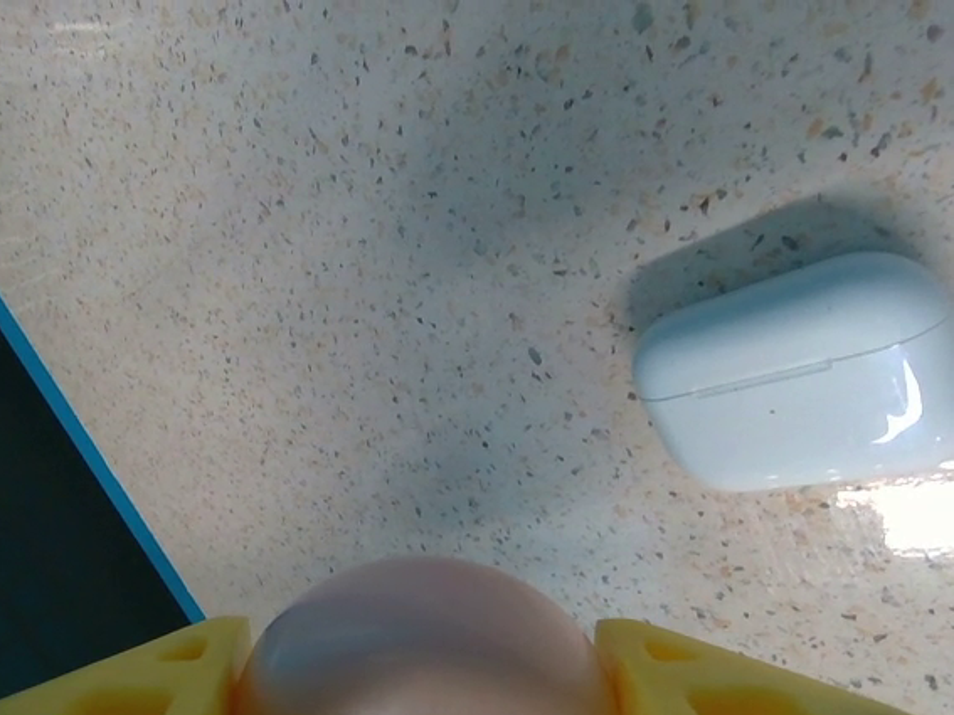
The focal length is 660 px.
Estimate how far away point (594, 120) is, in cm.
14.7
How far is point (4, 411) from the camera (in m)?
0.515
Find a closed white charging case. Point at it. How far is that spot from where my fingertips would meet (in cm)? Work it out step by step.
Where the fingertips would meet: pixel (427, 655), depth ≈ 9.3 cm
Closed white charging case: pixel (795, 370), depth ≈ 12.3 cm
Forward = object depth − fingertip depth = 12.3 − 9.3 = 3.0 cm
Right of the fingertips ≈ 6.9 cm
Down from the fingertips ≈ -4.2 cm
Straight-line distance = √(forward² + right² + down²) = √(3.0² + 6.9² + (-4.2)²) = 8.6 cm
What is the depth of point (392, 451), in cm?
25.1
